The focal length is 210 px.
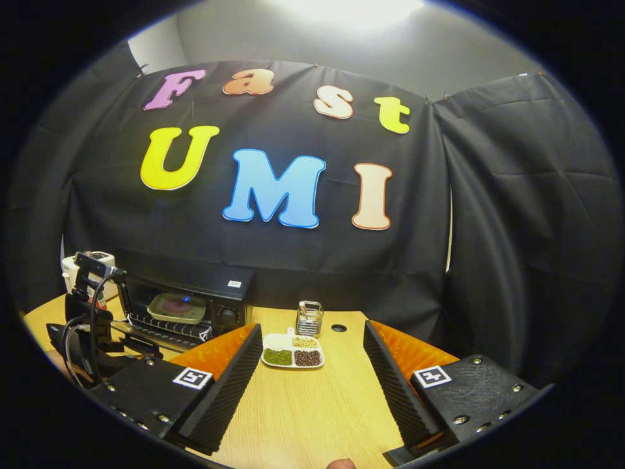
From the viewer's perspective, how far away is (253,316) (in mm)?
619

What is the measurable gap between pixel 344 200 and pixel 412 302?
0.604 meters

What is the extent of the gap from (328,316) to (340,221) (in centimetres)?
40.1

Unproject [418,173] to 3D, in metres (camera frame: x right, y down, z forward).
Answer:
(0.505, -0.331, 0.864)

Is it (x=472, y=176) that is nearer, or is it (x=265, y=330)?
(x=265, y=330)

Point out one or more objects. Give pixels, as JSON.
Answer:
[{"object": "tray", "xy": [176, 307]}]

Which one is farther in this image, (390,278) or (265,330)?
(390,278)

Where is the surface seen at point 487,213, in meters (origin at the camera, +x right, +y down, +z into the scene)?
(0.750, -0.110, 0.660)

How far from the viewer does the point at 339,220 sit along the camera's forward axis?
0.768 meters

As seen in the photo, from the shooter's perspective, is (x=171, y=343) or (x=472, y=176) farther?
(x=472, y=176)

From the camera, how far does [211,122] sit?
0.642 metres

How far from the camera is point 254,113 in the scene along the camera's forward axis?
683 millimetres

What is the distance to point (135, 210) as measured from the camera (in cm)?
59.2

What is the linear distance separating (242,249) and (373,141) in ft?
2.414

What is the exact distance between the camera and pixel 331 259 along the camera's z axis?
76.2 cm

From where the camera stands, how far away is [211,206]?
26.18 inches

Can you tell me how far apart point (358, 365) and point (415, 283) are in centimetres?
56.9

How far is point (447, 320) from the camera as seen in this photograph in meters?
0.765
